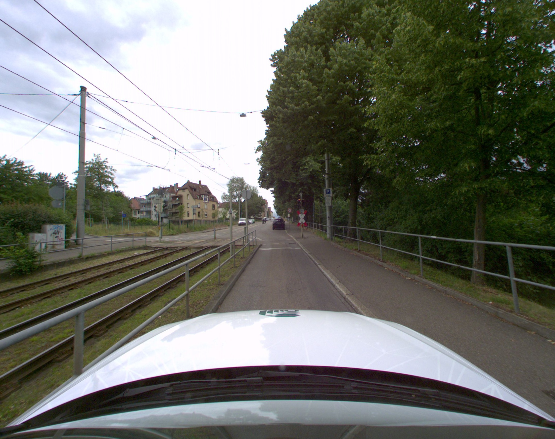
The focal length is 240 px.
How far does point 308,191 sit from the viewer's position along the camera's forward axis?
26.1 m

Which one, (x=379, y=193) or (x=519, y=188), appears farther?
(x=379, y=193)

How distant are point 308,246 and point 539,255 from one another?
27.3ft

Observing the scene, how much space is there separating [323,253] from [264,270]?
3529mm

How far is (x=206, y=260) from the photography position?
11845 mm

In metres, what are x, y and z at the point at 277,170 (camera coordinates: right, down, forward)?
(0.00, -2.97, 14.90)

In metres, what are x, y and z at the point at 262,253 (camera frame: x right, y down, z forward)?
(-0.69, 1.56, 11.18)

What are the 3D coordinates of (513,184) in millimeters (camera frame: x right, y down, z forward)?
(4498, -659, 4666)

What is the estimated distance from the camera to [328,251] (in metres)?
10.5

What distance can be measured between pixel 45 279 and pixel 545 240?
15.4 m

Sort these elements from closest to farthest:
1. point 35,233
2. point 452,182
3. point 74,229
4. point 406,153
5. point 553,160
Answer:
point 553,160 → point 406,153 → point 452,182 → point 35,233 → point 74,229

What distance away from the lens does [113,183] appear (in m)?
53.7

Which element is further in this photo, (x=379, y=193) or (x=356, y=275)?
(x=379, y=193)

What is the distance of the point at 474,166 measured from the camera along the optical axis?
4.73 metres

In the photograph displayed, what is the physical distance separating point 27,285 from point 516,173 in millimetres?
13031

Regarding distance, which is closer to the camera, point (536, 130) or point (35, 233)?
point (536, 130)

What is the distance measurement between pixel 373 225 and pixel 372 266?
4.82 m

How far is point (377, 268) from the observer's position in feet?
22.0

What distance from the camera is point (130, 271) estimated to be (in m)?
9.93

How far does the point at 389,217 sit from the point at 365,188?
5.49 metres

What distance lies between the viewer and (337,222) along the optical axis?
21.4 meters

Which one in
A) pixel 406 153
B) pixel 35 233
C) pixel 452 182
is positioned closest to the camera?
pixel 406 153

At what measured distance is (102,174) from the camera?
5254 cm
